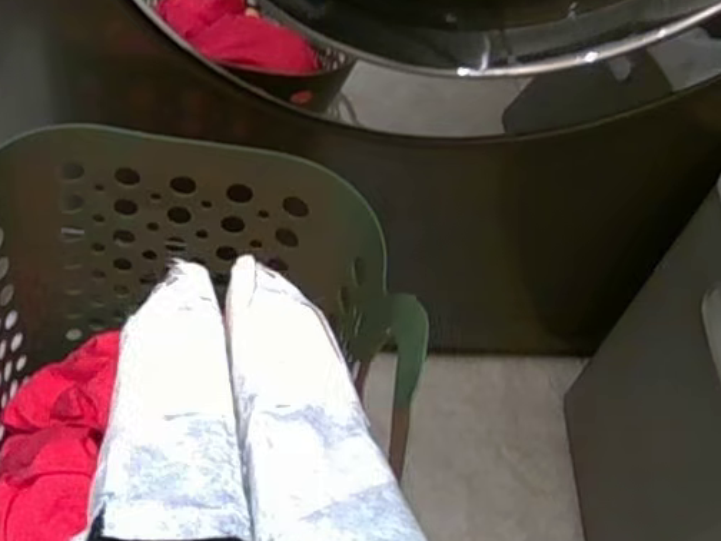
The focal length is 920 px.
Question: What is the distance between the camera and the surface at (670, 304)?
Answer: 75.7 cm

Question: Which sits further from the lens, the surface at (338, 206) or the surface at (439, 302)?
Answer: the surface at (439, 302)

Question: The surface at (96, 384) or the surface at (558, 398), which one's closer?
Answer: the surface at (96, 384)

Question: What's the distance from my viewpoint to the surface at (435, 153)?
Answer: 71.2 cm

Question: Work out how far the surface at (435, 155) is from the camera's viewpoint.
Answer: 71.1 cm

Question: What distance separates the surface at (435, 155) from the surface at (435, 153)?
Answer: 0.1 cm

